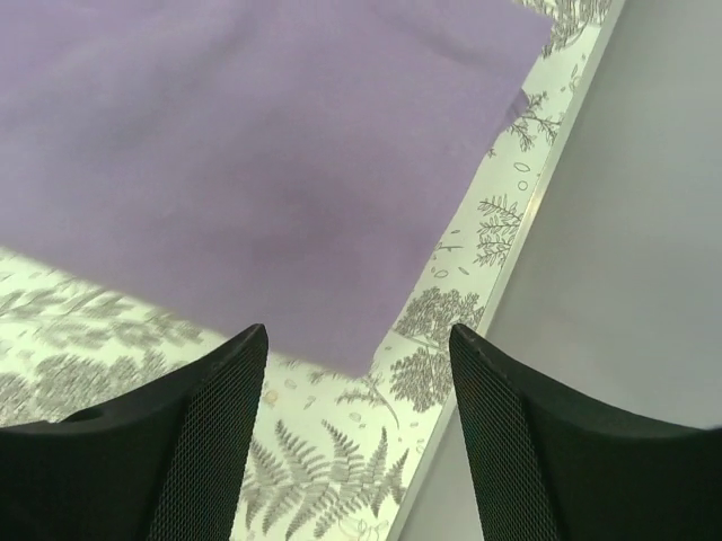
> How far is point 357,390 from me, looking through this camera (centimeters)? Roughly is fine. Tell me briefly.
The distance from the camera to point 357,390 is 29 cm.
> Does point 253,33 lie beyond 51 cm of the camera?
No
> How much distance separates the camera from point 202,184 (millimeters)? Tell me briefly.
The estimated depth of point 202,184 from the camera is 230 mm.
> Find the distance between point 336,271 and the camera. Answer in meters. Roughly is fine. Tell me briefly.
Point 336,271 appears at a camera distance of 0.24 m.
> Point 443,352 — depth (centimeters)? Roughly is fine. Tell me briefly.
From the viewpoint of this photo, point 443,352 is 30 cm away.
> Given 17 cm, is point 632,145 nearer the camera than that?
No
